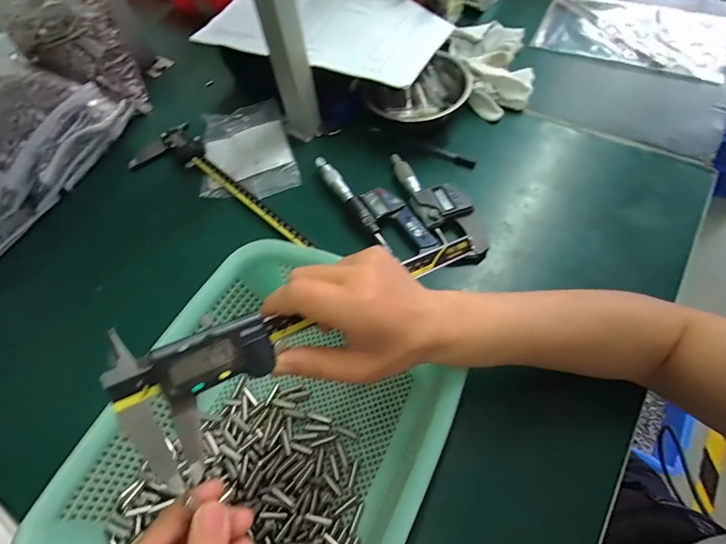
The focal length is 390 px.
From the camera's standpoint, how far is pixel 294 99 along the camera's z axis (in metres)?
0.46

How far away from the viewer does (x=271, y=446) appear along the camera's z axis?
1.049 feet

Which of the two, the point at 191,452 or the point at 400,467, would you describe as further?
the point at 191,452

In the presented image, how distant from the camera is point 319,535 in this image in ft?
0.94

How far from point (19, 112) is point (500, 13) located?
0.98 meters

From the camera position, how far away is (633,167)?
1.465ft

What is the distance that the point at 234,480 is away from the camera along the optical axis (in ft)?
1.00

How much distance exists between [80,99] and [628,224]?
63.3cm

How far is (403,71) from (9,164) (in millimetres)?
448

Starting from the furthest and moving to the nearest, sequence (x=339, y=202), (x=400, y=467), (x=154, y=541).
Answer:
(x=339, y=202) → (x=400, y=467) → (x=154, y=541)

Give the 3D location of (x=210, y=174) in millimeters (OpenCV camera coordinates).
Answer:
(-190, -122, 487)

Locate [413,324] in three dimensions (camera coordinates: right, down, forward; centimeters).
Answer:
(3.0, 3.1, 23.1)

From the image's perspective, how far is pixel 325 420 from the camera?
1.093 ft

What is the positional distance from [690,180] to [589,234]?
14.0cm

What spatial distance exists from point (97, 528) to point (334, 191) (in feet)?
1.19

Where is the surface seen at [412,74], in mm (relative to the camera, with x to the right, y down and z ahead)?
(55, -221, 436)

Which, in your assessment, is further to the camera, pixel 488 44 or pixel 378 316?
pixel 488 44

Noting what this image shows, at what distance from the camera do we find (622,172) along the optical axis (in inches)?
17.45

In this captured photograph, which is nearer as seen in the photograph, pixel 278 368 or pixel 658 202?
pixel 278 368

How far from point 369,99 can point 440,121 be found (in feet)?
0.31

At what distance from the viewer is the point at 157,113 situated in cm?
58.0

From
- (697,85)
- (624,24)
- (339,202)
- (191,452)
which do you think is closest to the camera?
(191,452)

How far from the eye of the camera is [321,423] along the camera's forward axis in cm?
33.2
